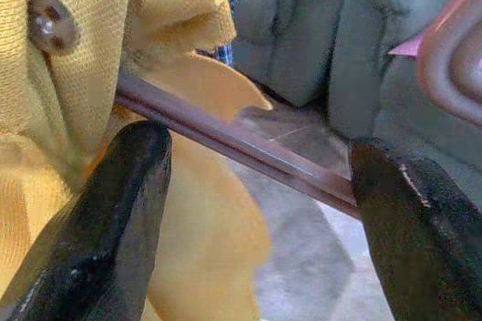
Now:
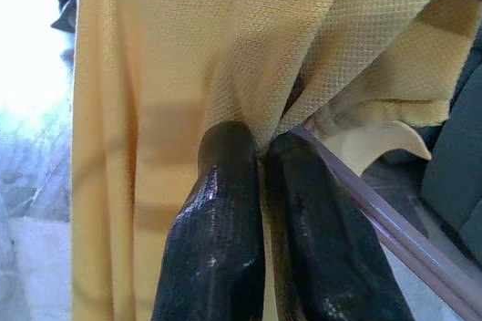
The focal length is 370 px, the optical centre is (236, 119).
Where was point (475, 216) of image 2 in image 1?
[375, 130]
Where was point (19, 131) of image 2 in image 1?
out of view
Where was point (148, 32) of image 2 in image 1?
out of view
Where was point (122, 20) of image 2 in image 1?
out of view
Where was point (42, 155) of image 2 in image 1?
out of view
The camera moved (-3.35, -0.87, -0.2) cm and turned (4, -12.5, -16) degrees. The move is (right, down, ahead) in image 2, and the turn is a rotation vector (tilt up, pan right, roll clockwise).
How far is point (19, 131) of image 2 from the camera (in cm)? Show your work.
Match in image 1: out of view, so can't triangulate
Depth ≈ 112.2 cm
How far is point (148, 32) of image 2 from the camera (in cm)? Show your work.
Match in image 1: out of view, so can't triangulate
Depth ≈ 11.8 cm
